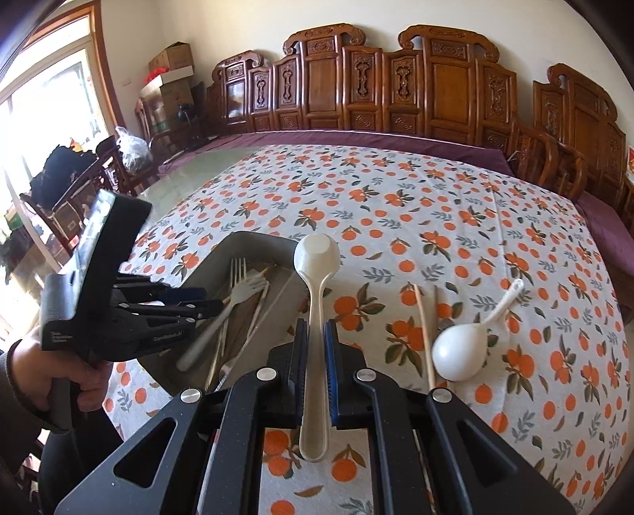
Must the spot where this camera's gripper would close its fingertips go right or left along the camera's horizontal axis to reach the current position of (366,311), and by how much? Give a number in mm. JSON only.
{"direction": "right", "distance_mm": 55}

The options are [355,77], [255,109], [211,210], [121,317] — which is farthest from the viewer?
[255,109]

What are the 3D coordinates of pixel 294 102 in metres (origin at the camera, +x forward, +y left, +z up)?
(1.249, 0.132, 1.010)

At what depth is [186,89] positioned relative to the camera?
138.9 centimetres

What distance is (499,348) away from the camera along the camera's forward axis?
0.197m

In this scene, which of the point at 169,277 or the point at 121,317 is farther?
the point at 169,277

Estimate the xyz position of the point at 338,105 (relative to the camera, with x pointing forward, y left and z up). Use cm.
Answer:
(114.0, -12.7, 90.0)

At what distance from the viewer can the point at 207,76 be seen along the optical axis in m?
1.393

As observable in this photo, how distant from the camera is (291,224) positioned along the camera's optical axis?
397 millimetres

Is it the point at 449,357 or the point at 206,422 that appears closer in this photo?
the point at 206,422

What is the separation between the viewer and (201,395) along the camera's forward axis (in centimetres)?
6.5

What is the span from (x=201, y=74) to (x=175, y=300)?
2199 millimetres

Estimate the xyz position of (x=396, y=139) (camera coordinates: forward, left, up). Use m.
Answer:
(0.984, -0.374, 0.595)

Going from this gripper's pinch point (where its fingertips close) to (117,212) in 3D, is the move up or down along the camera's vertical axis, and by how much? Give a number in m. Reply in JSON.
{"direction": "up", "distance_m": 0.069}

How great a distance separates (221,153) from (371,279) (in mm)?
808

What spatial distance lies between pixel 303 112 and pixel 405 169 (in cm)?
107.3

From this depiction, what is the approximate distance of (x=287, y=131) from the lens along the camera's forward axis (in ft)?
4.295

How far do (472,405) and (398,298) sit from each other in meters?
0.147

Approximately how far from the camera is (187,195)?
1.897 ft

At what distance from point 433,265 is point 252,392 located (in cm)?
28.7

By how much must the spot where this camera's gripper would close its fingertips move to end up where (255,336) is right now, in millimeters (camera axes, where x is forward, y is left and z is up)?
(71, 53, -23)

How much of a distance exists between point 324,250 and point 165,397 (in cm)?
24.2

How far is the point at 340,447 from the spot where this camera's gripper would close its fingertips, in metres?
0.124

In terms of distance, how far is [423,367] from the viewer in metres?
0.207

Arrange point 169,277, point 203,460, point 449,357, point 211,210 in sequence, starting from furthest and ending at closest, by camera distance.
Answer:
point 211,210, point 169,277, point 449,357, point 203,460

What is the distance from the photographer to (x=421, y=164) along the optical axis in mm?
514

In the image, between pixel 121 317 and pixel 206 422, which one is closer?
pixel 206 422
